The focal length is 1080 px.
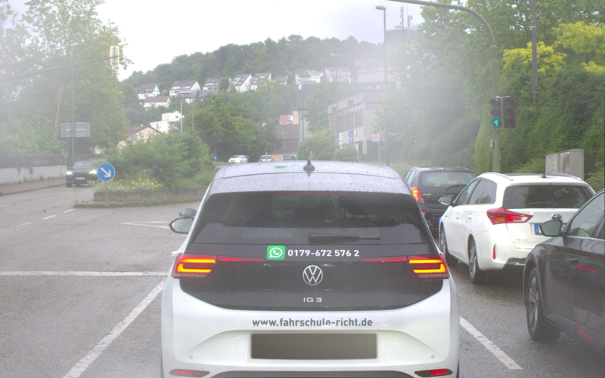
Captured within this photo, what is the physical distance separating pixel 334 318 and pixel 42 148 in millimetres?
67722

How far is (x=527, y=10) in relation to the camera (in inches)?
2134

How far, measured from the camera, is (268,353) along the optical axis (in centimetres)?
566

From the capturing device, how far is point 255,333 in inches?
229

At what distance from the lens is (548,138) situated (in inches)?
1216

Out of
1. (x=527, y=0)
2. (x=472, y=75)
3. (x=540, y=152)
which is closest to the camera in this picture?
(x=540, y=152)

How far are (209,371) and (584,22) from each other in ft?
165

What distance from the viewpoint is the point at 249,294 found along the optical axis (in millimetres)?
5815

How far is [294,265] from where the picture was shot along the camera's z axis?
5869 millimetres

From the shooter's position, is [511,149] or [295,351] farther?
[511,149]

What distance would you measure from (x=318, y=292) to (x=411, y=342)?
0.57m

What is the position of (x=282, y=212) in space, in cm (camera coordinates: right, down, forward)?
(-10, 15, 592)

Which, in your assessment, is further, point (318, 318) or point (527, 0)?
point (527, 0)

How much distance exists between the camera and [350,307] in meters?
5.84

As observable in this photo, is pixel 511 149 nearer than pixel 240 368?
No

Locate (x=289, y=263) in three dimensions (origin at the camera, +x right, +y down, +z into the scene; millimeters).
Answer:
(-61, 423, 5851)

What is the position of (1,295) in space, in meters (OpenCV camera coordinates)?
(-3.48, 1.28, 12.57)

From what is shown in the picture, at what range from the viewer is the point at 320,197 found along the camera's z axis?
5.83 m

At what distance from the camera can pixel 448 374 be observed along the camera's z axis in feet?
19.4

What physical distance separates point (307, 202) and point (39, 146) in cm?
6763

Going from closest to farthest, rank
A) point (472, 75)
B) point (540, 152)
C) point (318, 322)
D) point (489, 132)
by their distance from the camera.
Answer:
point (318, 322)
point (540, 152)
point (489, 132)
point (472, 75)

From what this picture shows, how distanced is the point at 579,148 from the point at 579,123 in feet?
2.16

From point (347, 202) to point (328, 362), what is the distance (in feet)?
2.90
